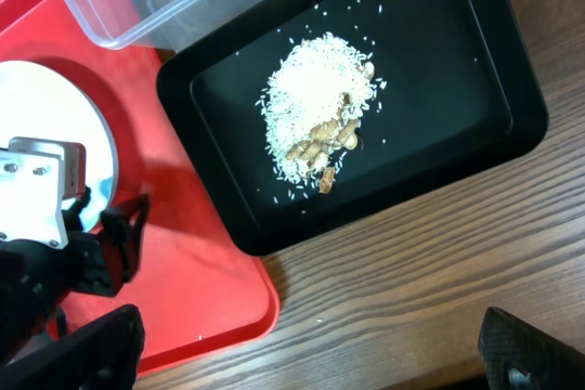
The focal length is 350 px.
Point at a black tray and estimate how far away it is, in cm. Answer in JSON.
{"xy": [459, 120], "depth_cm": 29.2}
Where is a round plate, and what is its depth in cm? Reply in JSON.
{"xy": [26, 103], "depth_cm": 36.1}
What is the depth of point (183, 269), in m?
0.379
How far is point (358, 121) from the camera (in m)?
0.304
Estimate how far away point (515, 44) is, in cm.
24.3
